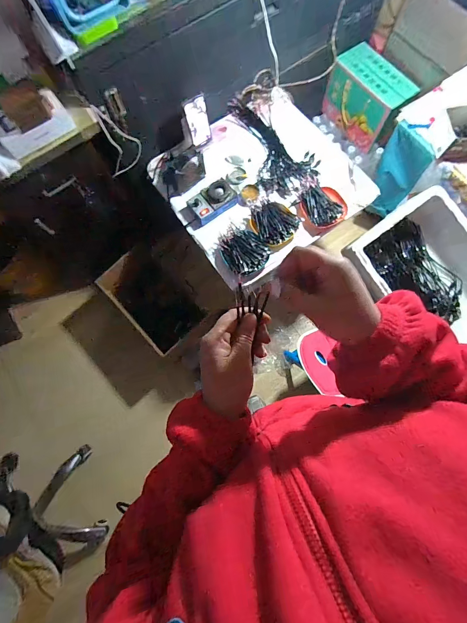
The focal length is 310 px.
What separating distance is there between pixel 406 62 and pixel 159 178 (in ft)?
3.456

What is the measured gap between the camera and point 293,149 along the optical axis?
1.068 m

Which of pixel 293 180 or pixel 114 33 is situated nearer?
pixel 114 33

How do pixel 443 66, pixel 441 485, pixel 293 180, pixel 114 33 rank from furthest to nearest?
pixel 443 66
pixel 293 180
pixel 114 33
pixel 441 485

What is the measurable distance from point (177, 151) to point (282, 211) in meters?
0.420

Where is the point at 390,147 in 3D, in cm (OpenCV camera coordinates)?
(58.2, -60.8, 114.7)

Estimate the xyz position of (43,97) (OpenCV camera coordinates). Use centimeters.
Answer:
(-46.6, -52.5, 75.8)

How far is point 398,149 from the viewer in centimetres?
111.6

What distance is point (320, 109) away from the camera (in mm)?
1341

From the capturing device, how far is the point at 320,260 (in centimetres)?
29.9

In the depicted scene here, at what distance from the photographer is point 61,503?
4.359 feet

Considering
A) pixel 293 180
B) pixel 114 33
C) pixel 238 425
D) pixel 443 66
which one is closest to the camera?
pixel 238 425

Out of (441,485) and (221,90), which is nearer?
(441,485)

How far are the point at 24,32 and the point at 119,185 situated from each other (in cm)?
42.0

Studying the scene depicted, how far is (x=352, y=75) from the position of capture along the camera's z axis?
1.172 m

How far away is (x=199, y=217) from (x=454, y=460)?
2.963 feet

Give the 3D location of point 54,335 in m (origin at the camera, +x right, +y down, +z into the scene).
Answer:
(-0.886, 0.116, 1.526)

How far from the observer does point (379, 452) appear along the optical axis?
24.0 centimetres

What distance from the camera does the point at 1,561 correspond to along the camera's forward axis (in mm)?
814

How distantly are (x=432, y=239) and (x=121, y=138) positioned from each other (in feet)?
3.748

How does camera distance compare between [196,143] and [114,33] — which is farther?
[196,143]

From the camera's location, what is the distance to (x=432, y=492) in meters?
0.200

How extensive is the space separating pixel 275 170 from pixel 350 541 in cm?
104.2
